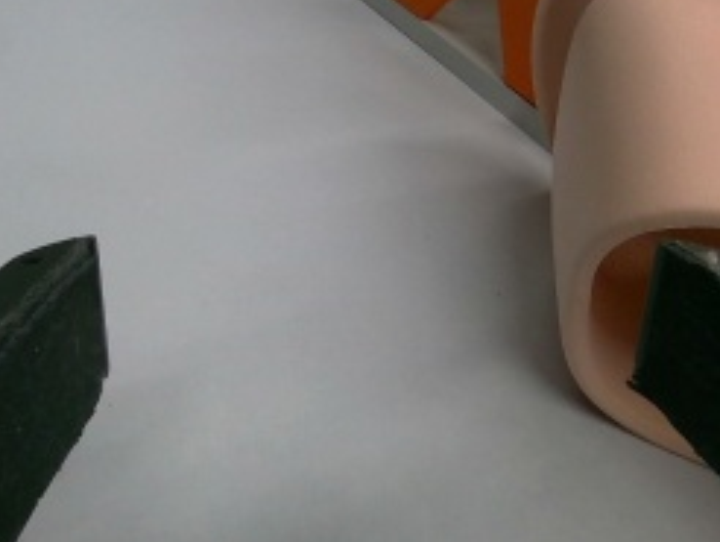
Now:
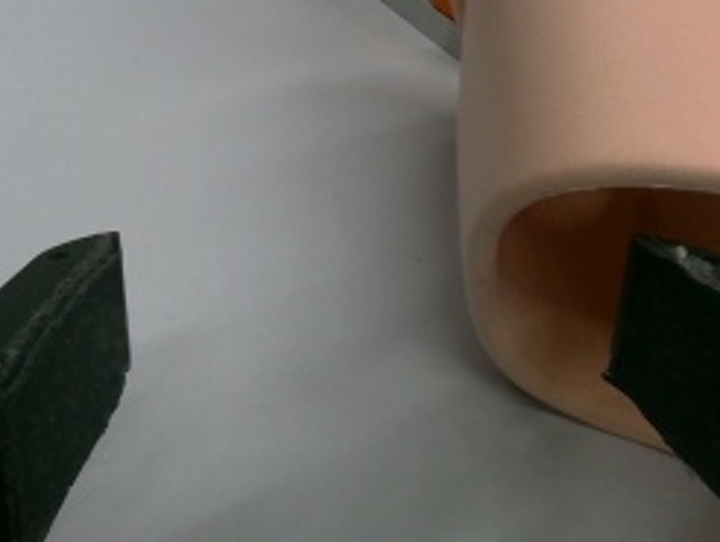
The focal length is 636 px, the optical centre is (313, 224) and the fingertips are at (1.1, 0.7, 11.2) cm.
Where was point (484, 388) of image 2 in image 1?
[559, 406]
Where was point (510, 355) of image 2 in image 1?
[589, 375]
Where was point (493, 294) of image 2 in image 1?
[585, 318]
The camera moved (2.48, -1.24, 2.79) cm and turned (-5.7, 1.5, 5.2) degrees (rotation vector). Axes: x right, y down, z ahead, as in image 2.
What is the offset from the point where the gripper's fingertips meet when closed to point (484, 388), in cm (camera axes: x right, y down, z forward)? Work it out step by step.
Match in image 1: (559, 406)
Lens distortion: small
With the camera's turn undone = (559, 406) rotated by (5.7, -1.5, -5.2) degrees = (547, 317)
Parallax in y = 317 - 388 = -71 px
Pixels from centre = 317 - 224 = 93 px
Depth = (focal length * move down - pixels from centre * move ahead) / parallax = (636 * (-1.24) - 93 * 2.79) / (-71) = (-788.64 - 259.47) / (-71) = -1048.11 / (-71) = 14.8 cm
Right of the camera = (x - centre x) * depth / focal length = (484 - 313) * 14.8 / 636 = 4.0 cm
Down from the camera = (y - centre y) * depth / focal length = (388 - 224) * 14.8 / 636 = 3.8 cm
Offset = (right, down, depth) - fingertips = (4.0, 3.8, 14.8) - (1.1, 0.7, 11.2) = (2.9, 3.1, 3.6) cm
Would closing now pinch that exact spot? no
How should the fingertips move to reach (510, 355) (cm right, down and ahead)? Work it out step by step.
Match in image 1: (589, 375)
Lens distortion: small
With the camera's turn undone = (589, 375) rotated by (5.7, -1.5, -5.2) degrees = (574, 284)
Parallax in y = 284 - 355 = -71 px
Pixels from centre = 284 - 224 = 60 px
Depth = (focal length * move down - pixels from centre * move ahead) / parallax = (636 * (-1.24) - 60 * 2.79) / (-71) = (-788.64 - 167.4) / (-71) = -956.04 / (-71) = 13.5 cm
Right of the camera = (x - centre x) * depth / focal length = (510 - 313) * 13.5 / 636 = 4.2 cm
Down from the camera = (y - centre y) * depth / focal length = (355 - 224) * 13.5 / 636 = 2.8 cm
Offset = (right, down, depth) - fingertips = (4.2, 2.8, 13.5) - (1.1, 0.7, 11.2) = (3.1, 2.1, 2.3) cm
Would closing now pinch that exact spot? no
